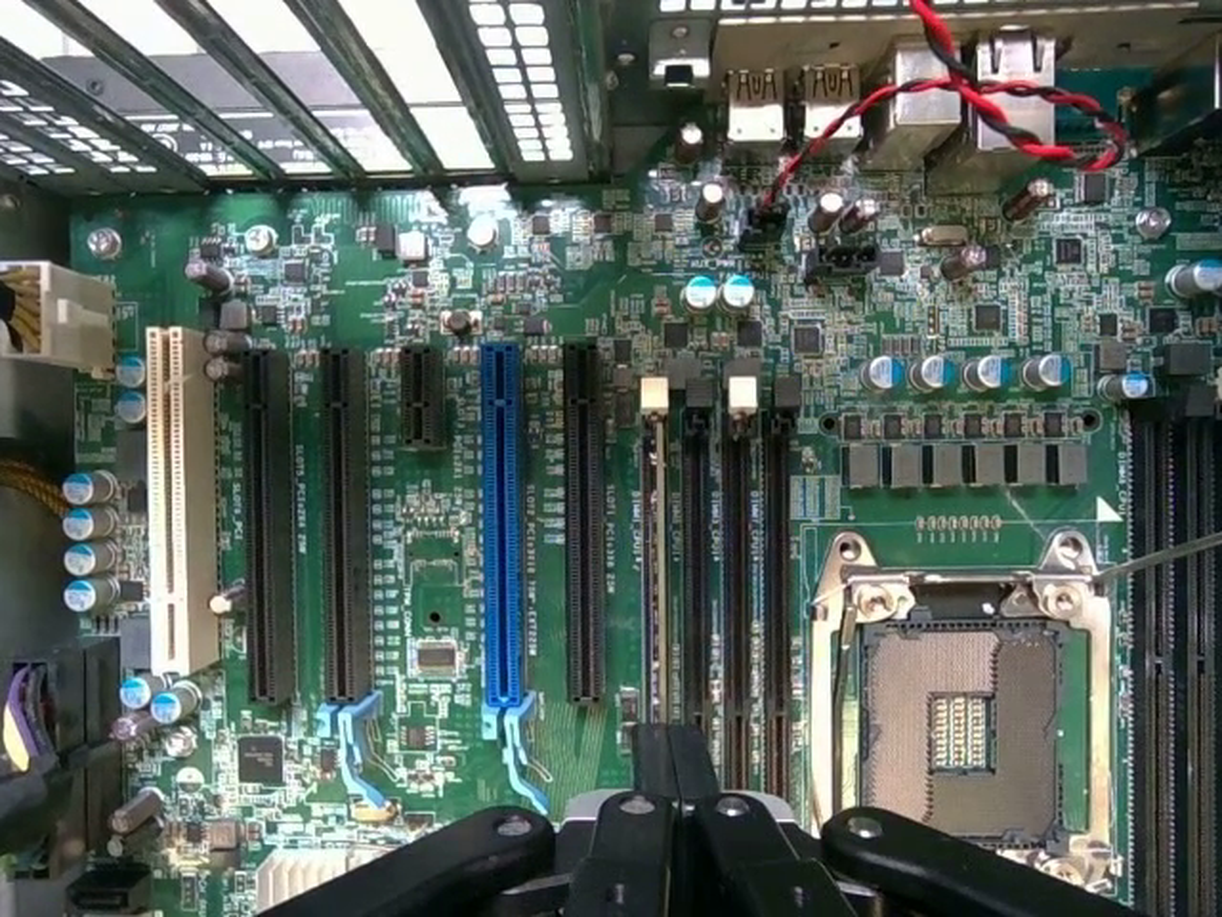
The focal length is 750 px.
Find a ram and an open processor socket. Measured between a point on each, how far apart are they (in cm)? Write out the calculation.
Ram: at (663, 575), depth ≈ 19.0 cm
Open processor socket: at (965, 717), depth ≈ 19.1 cm
Gap in the image plane ≈ 8.6 cm
Depth gap = 19.1 - 19.0 = 0.1 cm
Straight-line distance = √(gap in the image plane² + depth gap²) = √(8.6² + 0.1²) = 8.6 cm
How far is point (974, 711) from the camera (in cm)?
19.1
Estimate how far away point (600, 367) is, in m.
0.191
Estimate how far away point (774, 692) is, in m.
0.192
